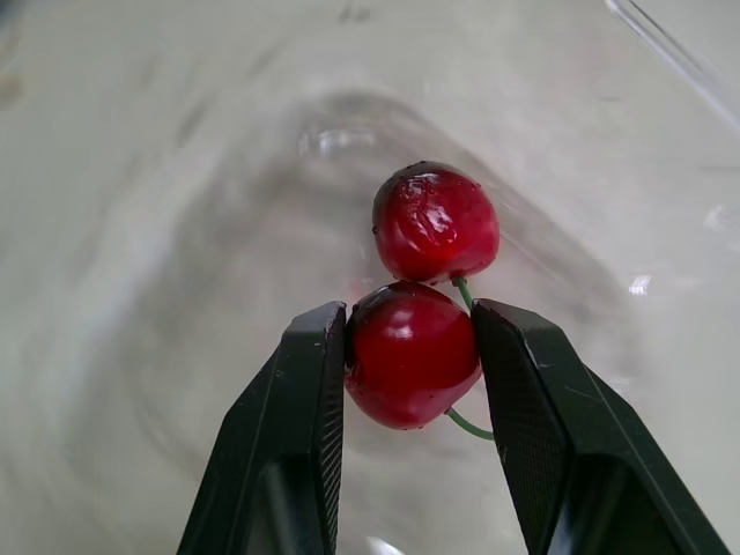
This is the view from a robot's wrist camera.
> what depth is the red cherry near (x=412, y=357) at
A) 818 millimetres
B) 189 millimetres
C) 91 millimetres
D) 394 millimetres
C
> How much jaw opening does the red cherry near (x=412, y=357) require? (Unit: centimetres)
3.0 centimetres
